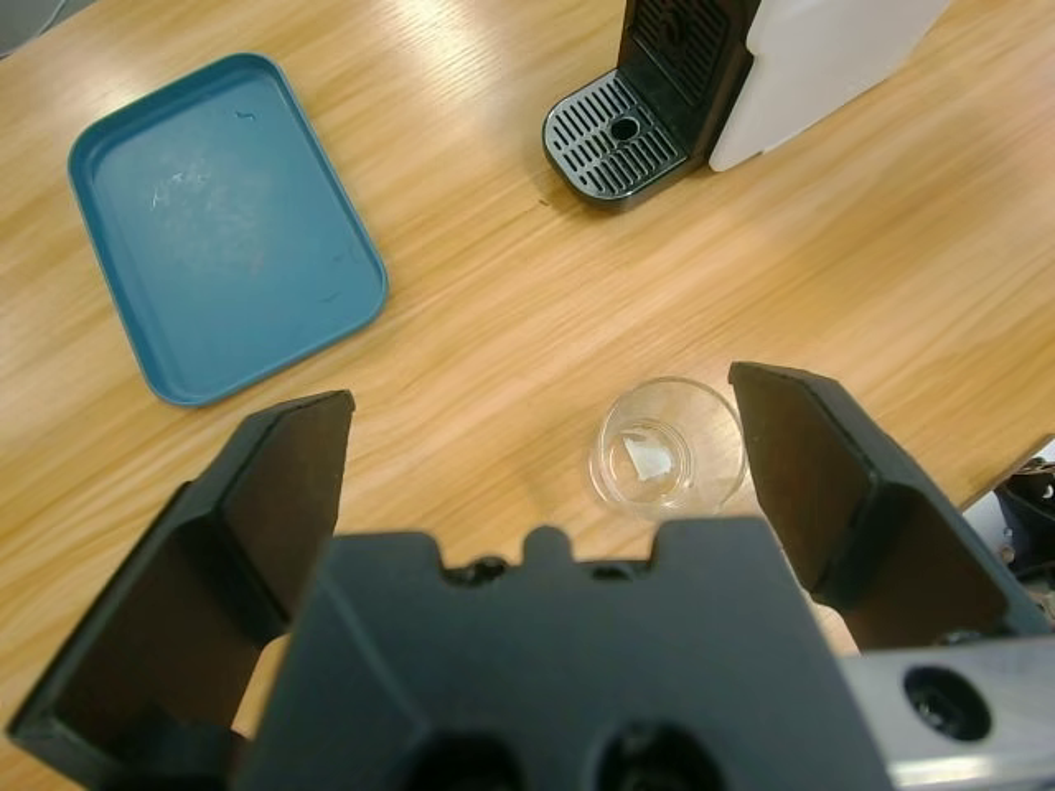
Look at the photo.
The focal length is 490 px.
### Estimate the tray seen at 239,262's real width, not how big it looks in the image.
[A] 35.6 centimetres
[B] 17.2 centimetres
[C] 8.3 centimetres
[B] 17.2 centimetres

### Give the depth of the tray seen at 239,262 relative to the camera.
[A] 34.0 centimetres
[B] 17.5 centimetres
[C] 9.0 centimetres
[A] 34.0 centimetres

